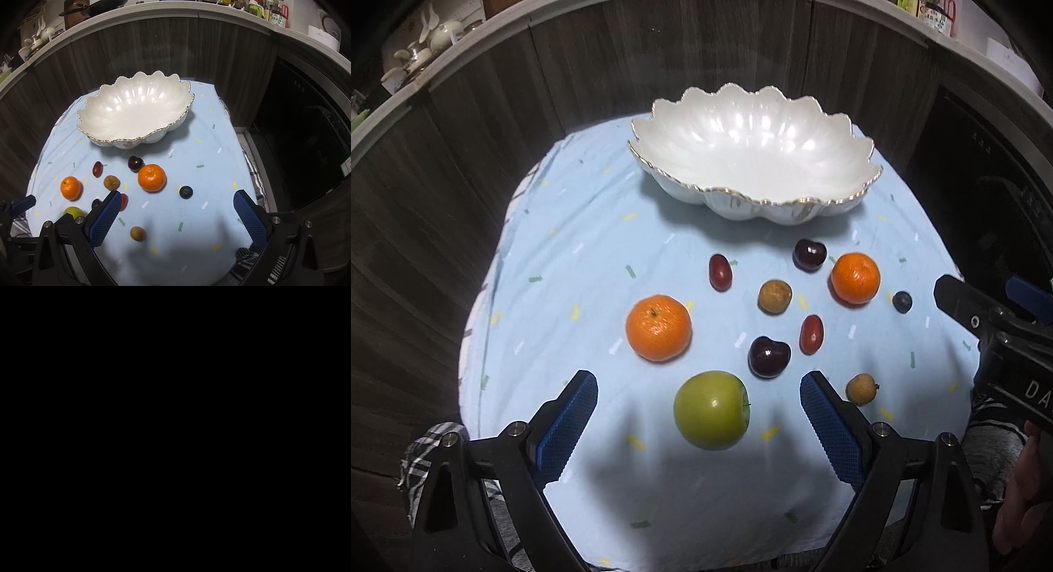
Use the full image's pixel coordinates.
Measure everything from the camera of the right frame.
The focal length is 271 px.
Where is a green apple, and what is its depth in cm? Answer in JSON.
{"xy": [711, 409], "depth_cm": 14.1}
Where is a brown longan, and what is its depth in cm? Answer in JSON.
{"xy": [774, 297], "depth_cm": 19.8}
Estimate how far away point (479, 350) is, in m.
0.20
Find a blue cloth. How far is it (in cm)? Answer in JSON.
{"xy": [597, 246], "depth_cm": 25.3}
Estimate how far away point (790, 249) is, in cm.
24.5
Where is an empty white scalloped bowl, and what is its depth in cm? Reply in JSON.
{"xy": [657, 175], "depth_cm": 20.9}
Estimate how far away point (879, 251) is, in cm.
23.8
